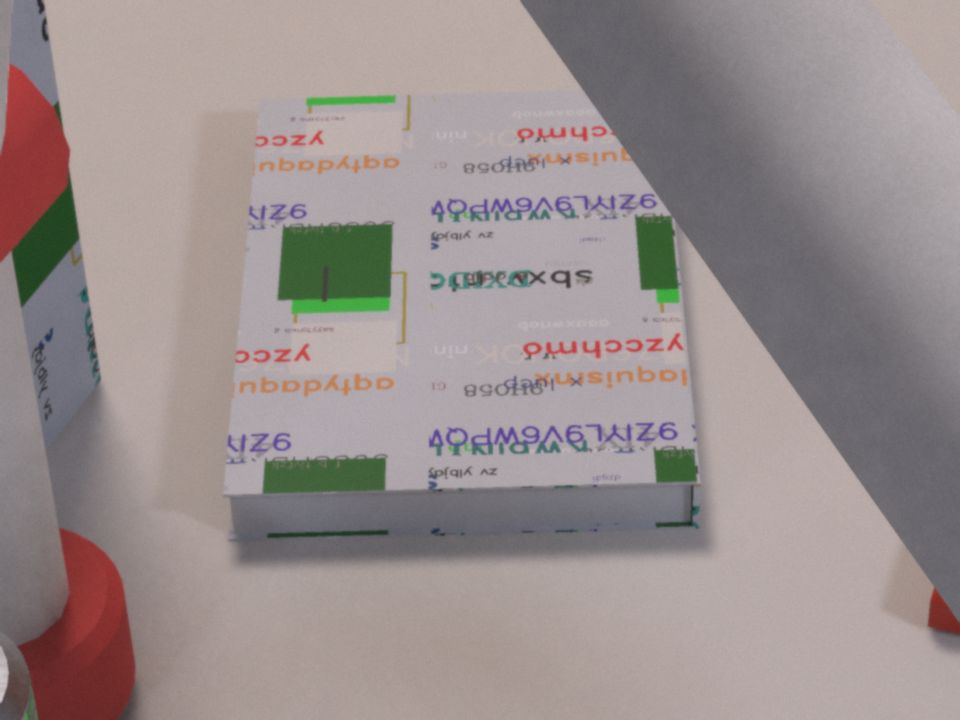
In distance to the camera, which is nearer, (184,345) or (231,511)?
(231,511)

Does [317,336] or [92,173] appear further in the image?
[92,173]

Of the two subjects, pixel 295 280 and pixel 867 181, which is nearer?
pixel 867 181

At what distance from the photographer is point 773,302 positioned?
0.380 meters

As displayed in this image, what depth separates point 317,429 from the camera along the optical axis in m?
0.830

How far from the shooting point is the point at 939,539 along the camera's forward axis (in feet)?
1.205

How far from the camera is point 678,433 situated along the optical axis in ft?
2.701

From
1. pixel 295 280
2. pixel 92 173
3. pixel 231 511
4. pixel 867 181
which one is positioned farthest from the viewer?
pixel 92 173

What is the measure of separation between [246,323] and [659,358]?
0.126 meters

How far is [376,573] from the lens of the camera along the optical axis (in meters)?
0.809

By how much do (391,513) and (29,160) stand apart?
0.627 feet

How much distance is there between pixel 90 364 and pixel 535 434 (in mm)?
142

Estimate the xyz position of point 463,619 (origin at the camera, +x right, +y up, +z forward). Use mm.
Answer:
(-5, -72, 794)

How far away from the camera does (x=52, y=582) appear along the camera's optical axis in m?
0.741

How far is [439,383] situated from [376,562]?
0.203 feet

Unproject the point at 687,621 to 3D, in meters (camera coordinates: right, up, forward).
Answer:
(0.057, -0.072, 0.790)

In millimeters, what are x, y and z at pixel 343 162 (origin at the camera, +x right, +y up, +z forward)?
(-44, 64, 931)

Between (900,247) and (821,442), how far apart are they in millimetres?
480

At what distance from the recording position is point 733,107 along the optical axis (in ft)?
1.249

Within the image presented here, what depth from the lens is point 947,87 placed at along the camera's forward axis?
0.985 metres

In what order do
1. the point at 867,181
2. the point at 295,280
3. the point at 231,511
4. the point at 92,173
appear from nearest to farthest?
the point at 867,181 → the point at 231,511 → the point at 295,280 → the point at 92,173

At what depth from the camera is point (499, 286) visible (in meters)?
0.879

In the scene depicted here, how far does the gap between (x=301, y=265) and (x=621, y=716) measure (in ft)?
0.657
